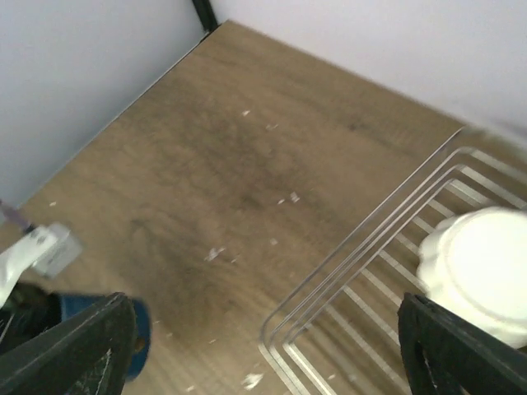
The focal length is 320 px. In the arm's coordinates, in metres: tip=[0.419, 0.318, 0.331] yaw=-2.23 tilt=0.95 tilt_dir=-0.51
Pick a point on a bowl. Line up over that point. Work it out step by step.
Bowl: pixel (482, 271)
Where the gripper would land: (323, 355)
Error right in the picture ≈ 0.159 m
Error up in the picture ≈ 0.068 m
Picture right, in the arm's axes = (cos(yaw), sin(yaw)) = (cos(-2.23), sin(-2.23)) = (-0.612, -0.790)
Picture up, in the arm's axes = (-sin(yaw), cos(yaw)) = (0.790, -0.612)
Move = error right * picture right + error up * picture up = 0.159 * (-0.612, -0.790) + 0.068 * (0.790, -0.612) = (-0.044, -0.167) m
New position = tip + move = (0.419, 0.318) + (-0.044, -0.167) = (0.375, 0.151) m
Length of the move = sqrt((-0.044)^2 + (-0.167)^2) = 0.173 m
Lined up before the move (within 0.02 m)? 0.173 >= 0.02, so no
